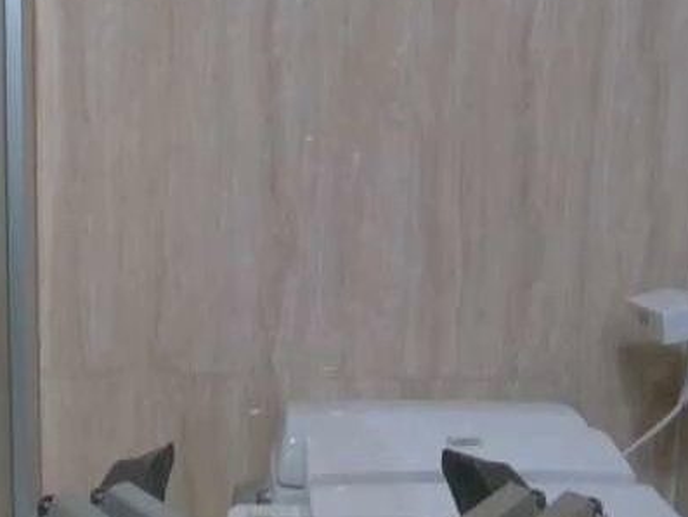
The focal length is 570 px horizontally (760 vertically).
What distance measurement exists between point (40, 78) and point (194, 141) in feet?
0.769

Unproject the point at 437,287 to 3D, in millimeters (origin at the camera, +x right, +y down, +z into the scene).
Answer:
(143, 35, 889)

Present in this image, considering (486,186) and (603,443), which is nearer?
(603,443)

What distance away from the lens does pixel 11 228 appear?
0.758m

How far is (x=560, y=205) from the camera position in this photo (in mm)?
907

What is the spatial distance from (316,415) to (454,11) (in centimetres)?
49.6

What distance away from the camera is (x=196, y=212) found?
2.725 ft

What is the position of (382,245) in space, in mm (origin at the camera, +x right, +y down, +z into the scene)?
(56, -14, 873)

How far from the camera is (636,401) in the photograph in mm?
943

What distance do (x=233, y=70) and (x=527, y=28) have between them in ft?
1.465

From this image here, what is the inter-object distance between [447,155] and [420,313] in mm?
186

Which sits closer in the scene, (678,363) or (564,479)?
(564,479)

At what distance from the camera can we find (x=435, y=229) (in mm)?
883

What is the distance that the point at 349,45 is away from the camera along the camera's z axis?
0.853 metres

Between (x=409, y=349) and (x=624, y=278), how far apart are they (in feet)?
1.147

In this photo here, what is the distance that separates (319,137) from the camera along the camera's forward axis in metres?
0.852

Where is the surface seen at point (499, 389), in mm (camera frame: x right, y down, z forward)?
(245, 157, 912)

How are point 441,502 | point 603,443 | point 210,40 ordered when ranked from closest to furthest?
point 441,502
point 603,443
point 210,40

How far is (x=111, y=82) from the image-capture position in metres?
0.807

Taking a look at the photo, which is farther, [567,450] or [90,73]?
[90,73]

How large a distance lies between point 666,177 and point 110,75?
859 mm

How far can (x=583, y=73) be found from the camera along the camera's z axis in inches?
35.52

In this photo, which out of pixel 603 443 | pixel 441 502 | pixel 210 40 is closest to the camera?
pixel 441 502
